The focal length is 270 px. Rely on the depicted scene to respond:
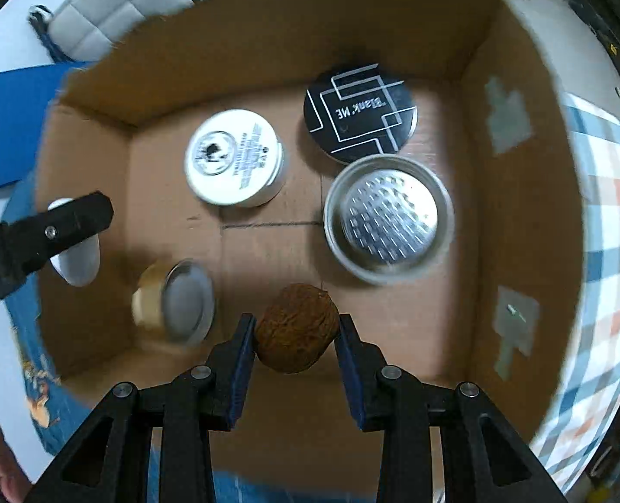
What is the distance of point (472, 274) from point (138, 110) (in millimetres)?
352

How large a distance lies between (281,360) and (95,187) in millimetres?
244

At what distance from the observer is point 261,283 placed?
0.220 meters

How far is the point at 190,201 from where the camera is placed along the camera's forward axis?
9.03 inches

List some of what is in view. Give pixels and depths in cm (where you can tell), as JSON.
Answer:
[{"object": "cardboard box", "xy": [514, 228]}, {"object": "walnut", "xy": [295, 327], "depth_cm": 10.5}, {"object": "gold tin", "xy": [176, 301]}]

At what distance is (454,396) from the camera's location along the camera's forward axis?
0.209 ft

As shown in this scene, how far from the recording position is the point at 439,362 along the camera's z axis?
0.194 metres

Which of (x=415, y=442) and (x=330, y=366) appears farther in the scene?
(x=330, y=366)

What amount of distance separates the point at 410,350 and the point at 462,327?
1.92 inches

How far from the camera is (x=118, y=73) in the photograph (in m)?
0.141

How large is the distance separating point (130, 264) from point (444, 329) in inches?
12.36

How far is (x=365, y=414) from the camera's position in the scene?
0.062 meters

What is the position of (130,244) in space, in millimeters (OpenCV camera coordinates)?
(-195, -8, 242)

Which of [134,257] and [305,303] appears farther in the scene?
[134,257]

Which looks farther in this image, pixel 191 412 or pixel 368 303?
pixel 368 303

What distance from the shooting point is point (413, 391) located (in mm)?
64

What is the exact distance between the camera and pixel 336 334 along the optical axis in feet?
0.368

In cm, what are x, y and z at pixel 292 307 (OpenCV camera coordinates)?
(-0.7, 2.4, 11.0)
